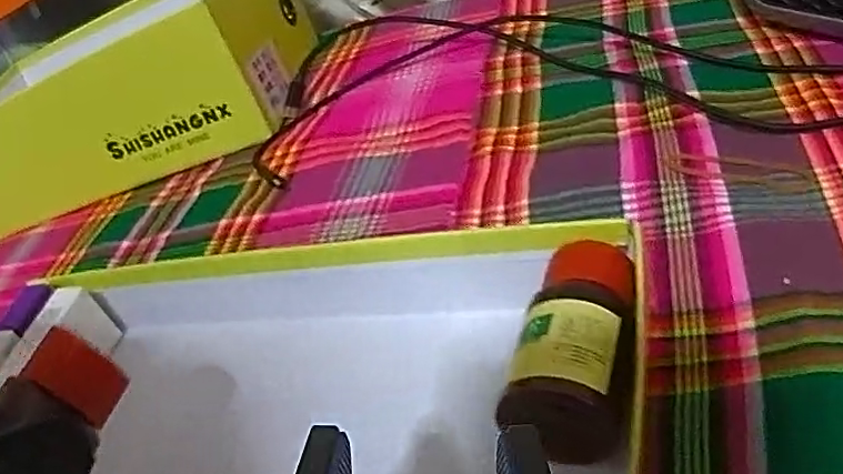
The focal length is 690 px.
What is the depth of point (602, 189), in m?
0.256
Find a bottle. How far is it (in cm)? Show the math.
Location: (572, 359)
Endpoints: (518, 339), (630, 362)
Size in pixels = sqrt((630 - 518)^2 + (362 - 339)^2) = 114 px
Real size ≈ 2.9 cm
Depth = focal length * real size / size in pixels = 690 * 2.9 / 114 = 17.6 cm
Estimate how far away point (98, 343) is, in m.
0.278
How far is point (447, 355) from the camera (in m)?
0.217
